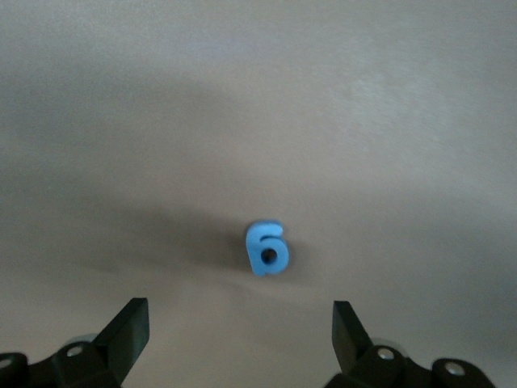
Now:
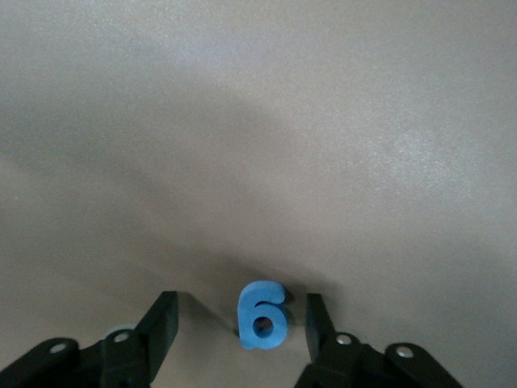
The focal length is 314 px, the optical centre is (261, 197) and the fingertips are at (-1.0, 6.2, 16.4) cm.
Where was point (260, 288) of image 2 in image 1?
[261, 226]
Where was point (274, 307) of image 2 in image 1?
[276, 239]
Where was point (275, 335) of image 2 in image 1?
[280, 262]
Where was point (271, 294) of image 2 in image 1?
[271, 230]
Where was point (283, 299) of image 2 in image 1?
[281, 232]
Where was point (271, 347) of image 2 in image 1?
[278, 272]
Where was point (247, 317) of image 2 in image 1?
[255, 250]
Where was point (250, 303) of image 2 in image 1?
[256, 239]
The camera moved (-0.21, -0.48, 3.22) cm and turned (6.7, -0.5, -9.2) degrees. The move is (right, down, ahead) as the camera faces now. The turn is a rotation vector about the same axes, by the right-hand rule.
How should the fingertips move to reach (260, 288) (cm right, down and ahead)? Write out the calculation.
Same point in image 1: (261, 226)
Lens distortion: small
With the camera's turn undone = (261, 226) rotated by (-6.7, 0.5, 9.2) degrees = (256, 263)
Parallax in y = 263 − 288 = -25 px
Pixels from centre = 263 − 197 = 66 px
Depth = (focal length × move down − pixels from centre × move ahead) / parallax = (314 × (-0.48) − 66 × 3.22) / (-25) = (-150.72 − 212.52) / (-25) = -363.24 / (-25) = 14.5 cm
Right of the camera = (x − centre x) × depth / focal length = (260 − 261) × 14.5 / 314 = 0.0 cm
Down from the camera = (y − centre y) × depth / focal length = (288 − 197) × 14.5 / 314 = 4.2 cm
Offset = (right, down, depth) − fingertips = (0.0, 4.2, 14.5) − (-1.0, 6.2, 16.4) = (1.0, -2.0, -1.9) cm
Would closing now pinch that exact spot? no
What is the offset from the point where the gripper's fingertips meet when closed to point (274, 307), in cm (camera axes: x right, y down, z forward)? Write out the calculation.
Same point in image 1: (276, 239)
Lens distortion: small
With the camera's turn undone = (276, 239) rotated by (-6.7, 0.5, 9.2) degrees = (269, 279)
Parallax in y = 279 − 307 = -28 px
Pixels from centre = 279 − 197 = 82 px
Depth = (focal length × move down − pixels from centre × move ahead) / parallax = (314 × (-0.48) − 82 × 3.22) / (-28) = (-150.72 − 264.04) / (-28) = -414.76 / (-28) = 14.8 cm
Right of the camera = (x − centre x) × depth / focal length = (274 − 261) × 14.8 / 314 = 0.6 cm
Down from the camera = (y − centre y) × depth / focal length = (307 − 197) × 14.8 / 314 = 5.2 cm
Offset = (right, down, depth) − fingertips = (0.6, 5.2, 14.8) − (-1.0, 6.2, 16.4) = (1.6, -1.0, -1.6) cm
Would closing now pinch that exact spot? maybe
